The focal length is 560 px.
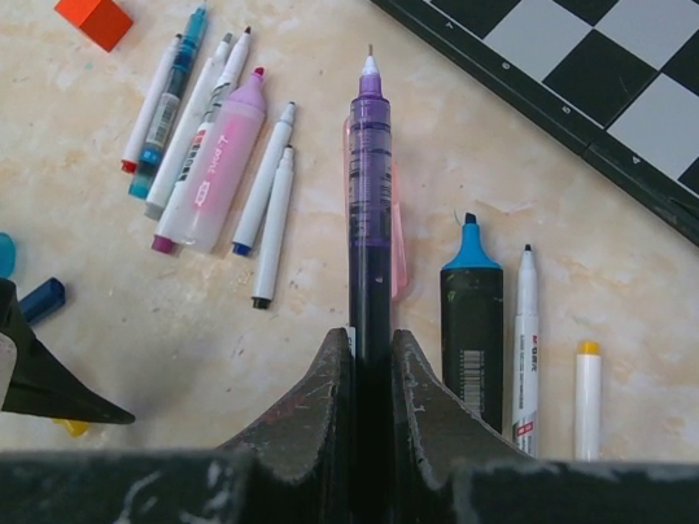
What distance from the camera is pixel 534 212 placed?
25.5 cm

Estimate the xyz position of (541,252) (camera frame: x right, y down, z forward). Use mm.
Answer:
(88, -4, 249)

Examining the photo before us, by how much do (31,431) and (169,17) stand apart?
243mm

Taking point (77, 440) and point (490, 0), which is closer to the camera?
point (490, 0)

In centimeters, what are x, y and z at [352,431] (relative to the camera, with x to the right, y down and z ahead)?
(0.1, 2.5, 8.3)

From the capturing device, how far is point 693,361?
0.727ft

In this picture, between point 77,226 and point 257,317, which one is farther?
point 77,226

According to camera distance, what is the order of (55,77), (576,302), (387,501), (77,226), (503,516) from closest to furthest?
(503,516) → (387,501) → (576,302) → (77,226) → (55,77)

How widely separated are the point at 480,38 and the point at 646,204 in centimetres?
10.9

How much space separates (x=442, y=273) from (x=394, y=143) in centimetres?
7.6

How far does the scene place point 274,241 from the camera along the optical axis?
27.8 cm

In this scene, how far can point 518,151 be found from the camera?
26.4 cm

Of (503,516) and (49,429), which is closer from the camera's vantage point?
(503,516)

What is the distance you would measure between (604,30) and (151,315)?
0.849ft

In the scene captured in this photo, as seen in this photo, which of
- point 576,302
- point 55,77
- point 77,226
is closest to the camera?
point 576,302

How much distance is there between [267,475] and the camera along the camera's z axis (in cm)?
3.7

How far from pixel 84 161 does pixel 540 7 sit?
25.9 cm

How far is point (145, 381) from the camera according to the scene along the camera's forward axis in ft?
0.94

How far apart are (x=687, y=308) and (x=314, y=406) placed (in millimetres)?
201

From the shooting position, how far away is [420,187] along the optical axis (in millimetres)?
272

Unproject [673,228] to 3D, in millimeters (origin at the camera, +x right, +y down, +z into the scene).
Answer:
(132, -14, 218)

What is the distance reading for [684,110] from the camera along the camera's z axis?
226 mm

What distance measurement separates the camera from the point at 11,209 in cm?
33.7
